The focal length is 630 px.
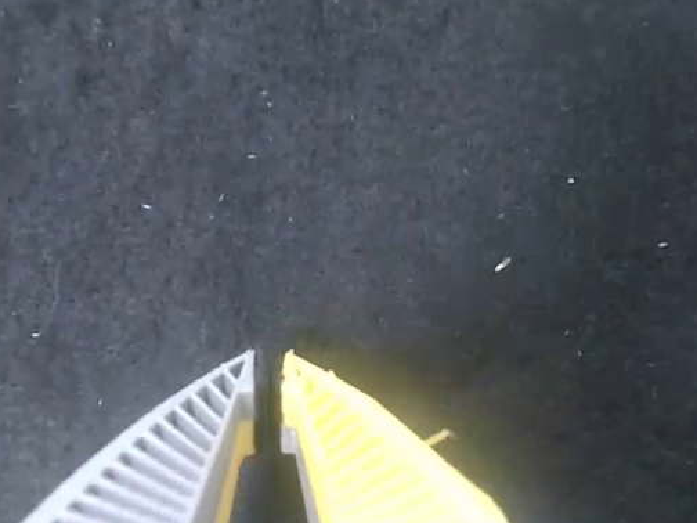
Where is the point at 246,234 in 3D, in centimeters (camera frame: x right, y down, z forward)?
(-2.3, -0.6, 14.0)

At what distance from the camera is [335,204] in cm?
14.0

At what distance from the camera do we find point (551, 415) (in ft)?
0.45

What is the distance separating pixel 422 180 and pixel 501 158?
1.8 centimetres

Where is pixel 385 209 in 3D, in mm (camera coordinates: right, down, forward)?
(8, -12, 140)

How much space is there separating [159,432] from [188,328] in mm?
38

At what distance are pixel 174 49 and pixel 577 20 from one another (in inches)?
3.55

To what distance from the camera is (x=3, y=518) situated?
5.31 inches

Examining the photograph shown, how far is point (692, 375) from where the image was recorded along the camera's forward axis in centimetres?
13.7

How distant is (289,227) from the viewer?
0.14 metres

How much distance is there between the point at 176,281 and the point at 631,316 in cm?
10.0

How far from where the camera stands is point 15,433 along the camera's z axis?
0.14m

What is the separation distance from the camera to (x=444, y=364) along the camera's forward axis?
0.451 feet

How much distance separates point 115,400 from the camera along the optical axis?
0.14 m

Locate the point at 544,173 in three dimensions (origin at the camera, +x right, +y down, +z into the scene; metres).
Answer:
(0.043, -0.019, 0.141)

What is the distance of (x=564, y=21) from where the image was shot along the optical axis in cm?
14.4

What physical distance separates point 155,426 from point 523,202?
0.09 meters
